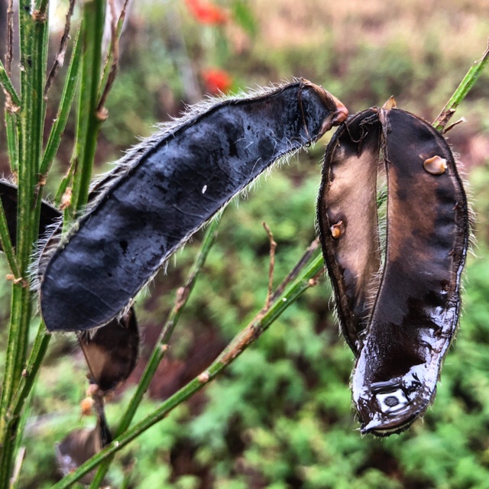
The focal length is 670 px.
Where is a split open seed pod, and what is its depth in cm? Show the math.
Pixel: (407, 266)
Edge pixels: (389, 108), (398, 431)
Apparent size = sqrt((398 - 389)^2 + (431 - 108)^2) = 323 px
Physical size: about 3.9 cm
Distance from the camera = focal length * physical size / apparent size = 670 * 3.9 / 323 = 8.1 cm
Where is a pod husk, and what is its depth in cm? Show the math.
Pixel: (173, 197)
Edge pixels: (40, 307), (313, 85)
Apparent size = sqrt((313 - 40)^2 + (307 - 85)^2) = 352 px
Physical size: about 4.2 cm
Distance from the camera = focal length * physical size / apparent size = 670 * 4.2 / 352 = 8.0 cm
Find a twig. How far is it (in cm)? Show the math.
Pixel: (271, 264)
Edge pixels: (266, 223), (267, 309)
Apparent size = sqrt((267 - 266)^2 + (309 - 223)^2) = 86 px
Physical size: about 1.4 cm
Distance from the camera = focal length * physical size / apparent size = 670 * 1.4 / 86 = 10.9 cm
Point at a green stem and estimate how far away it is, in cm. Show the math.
Pixel: (63, 107)
Edge pixels: (43, 176), (79, 29)
Apparent size = sqrt((79 - 43)^2 + (176 - 29)^2) = 151 px
Physical size: about 2.0 cm
Distance from the camera = focal length * physical size / apparent size = 670 * 2.0 / 151 = 8.9 cm
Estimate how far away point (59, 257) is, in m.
0.077
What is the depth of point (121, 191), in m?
0.079
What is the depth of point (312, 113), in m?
0.082
